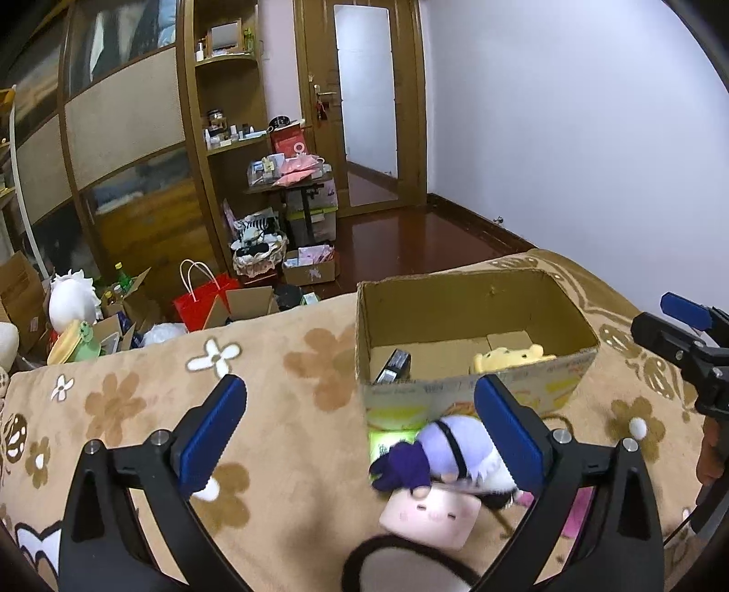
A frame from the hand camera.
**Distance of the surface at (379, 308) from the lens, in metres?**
0.340 metres.

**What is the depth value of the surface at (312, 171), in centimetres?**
104.3 centimetres.

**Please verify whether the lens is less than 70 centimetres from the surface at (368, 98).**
No.

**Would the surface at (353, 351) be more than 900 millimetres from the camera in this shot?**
No.

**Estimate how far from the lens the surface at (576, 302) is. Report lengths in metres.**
0.408 metres.

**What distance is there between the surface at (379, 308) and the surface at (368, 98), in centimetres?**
190.2 centimetres.

